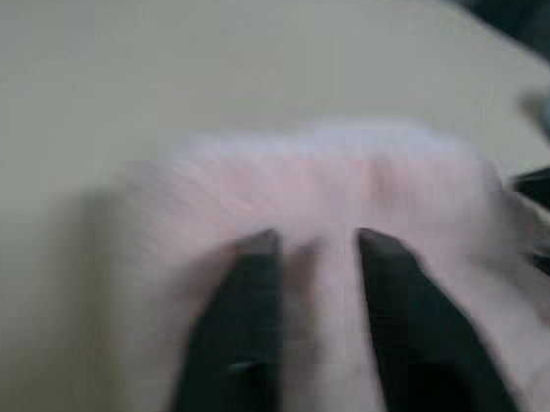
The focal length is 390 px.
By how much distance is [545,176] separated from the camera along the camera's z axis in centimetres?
16.0

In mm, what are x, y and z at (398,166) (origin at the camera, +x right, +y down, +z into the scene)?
(46, -14, 142)

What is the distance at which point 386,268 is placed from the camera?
0.265 ft

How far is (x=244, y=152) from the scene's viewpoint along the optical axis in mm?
114

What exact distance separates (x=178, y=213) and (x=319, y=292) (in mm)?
46

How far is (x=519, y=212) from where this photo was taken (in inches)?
6.58

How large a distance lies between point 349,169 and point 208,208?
2.06 inches

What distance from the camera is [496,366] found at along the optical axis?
64 mm

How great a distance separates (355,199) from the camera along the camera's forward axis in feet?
0.43

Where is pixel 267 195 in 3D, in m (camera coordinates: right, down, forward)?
(-0.002, -0.003, 0.111)

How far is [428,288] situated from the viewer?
0.07m

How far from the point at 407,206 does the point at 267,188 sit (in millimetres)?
61

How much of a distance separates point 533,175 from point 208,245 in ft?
0.48

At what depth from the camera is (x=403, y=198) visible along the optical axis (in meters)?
0.14

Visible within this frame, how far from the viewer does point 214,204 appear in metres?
0.10

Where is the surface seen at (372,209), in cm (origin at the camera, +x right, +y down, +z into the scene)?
(3.4, 0.1, 13.5)

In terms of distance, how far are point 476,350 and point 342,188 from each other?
0.07 metres

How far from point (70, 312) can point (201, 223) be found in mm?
43
